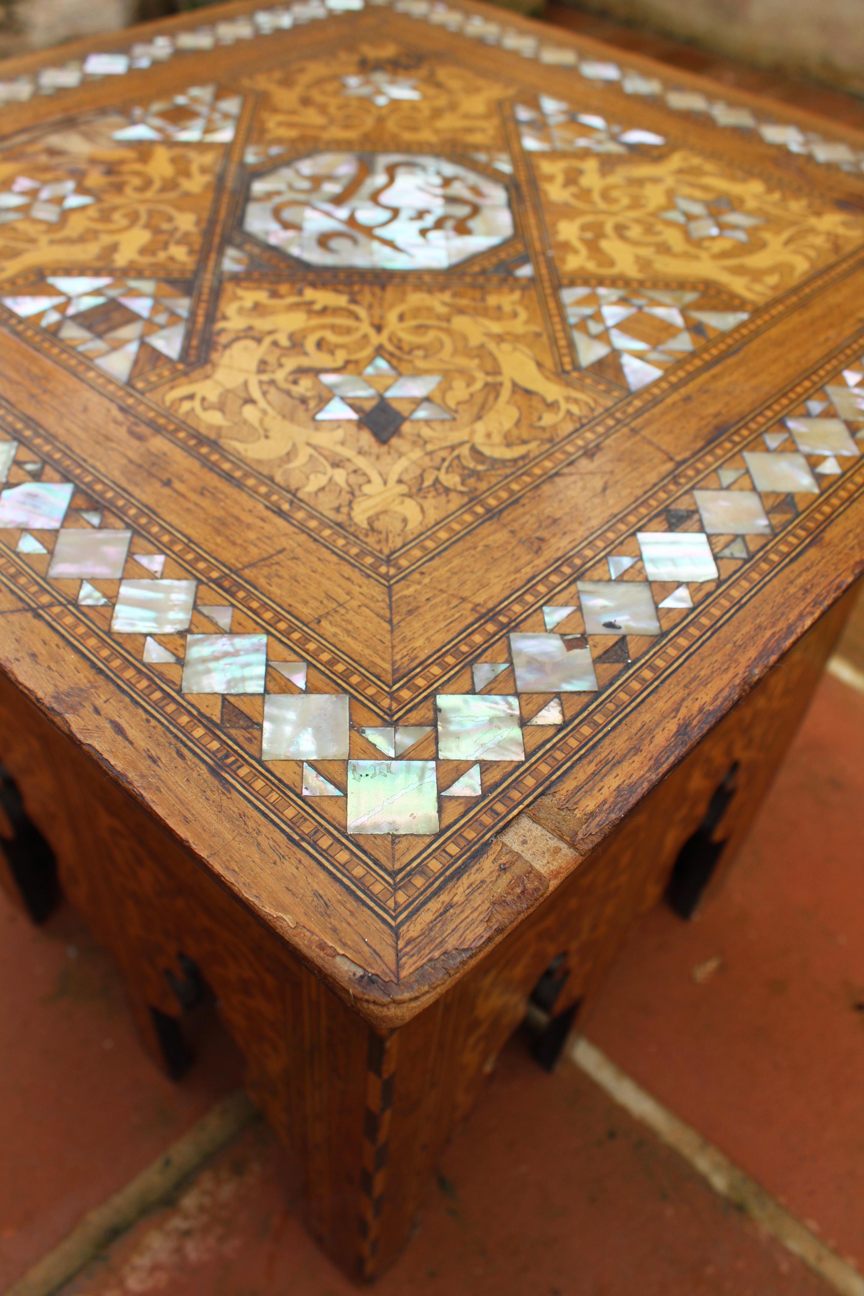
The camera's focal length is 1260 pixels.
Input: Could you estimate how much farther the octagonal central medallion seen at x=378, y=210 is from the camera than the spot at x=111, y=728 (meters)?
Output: Approximately 0.187 m.
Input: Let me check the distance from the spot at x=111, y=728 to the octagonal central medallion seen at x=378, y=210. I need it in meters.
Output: About 0.292 m.
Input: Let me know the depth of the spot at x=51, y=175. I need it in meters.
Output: Estimated at 0.551 m.
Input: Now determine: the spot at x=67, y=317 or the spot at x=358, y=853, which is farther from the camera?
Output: The spot at x=67, y=317 is farther.
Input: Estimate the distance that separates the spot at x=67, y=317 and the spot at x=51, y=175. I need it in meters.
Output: approx 0.111 m
